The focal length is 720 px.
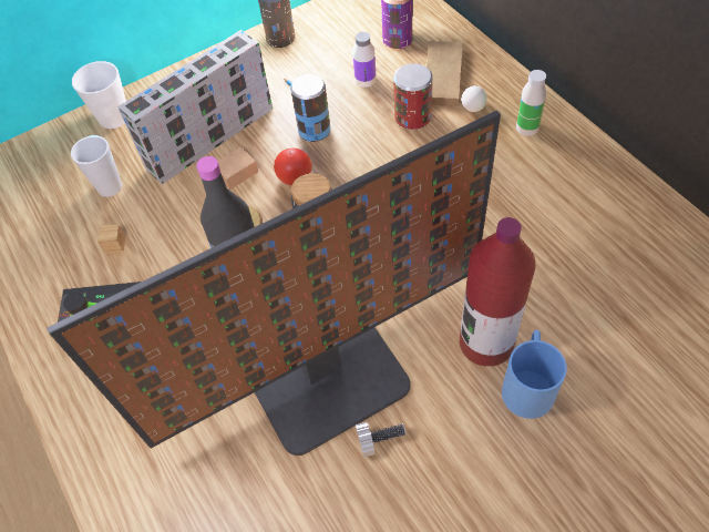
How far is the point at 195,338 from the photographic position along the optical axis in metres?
0.845

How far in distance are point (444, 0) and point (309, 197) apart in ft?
2.459

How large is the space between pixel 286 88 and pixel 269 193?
0.285m

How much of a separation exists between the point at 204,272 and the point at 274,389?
40.9 cm

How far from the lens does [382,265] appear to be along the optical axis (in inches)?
37.25

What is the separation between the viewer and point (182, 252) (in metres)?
1.294

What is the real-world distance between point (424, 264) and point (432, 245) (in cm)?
3.9

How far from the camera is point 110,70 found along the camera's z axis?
1438 millimetres

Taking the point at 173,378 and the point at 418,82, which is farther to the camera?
the point at 418,82

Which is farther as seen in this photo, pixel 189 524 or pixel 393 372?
pixel 393 372

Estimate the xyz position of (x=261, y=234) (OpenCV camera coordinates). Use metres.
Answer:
(-0.099, -0.034, 0.766)

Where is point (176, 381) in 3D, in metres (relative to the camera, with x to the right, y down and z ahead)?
(-0.221, 0.144, 0.893)

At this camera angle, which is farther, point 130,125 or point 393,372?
point 130,125

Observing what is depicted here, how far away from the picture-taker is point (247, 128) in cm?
145.6

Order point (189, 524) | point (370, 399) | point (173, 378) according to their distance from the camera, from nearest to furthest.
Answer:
point (173, 378)
point (189, 524)
point (370, 399)

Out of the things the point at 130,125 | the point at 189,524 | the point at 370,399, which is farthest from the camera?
the point at 130,125

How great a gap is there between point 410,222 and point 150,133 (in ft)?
1.998

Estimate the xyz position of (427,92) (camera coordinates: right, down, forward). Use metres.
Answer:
(0.137, -0.326, 1.350)

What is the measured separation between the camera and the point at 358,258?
90.2 cm

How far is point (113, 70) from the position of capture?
1.431 m

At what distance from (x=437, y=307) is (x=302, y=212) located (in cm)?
48.3

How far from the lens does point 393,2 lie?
1458mm

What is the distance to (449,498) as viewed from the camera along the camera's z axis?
1025 millimetres
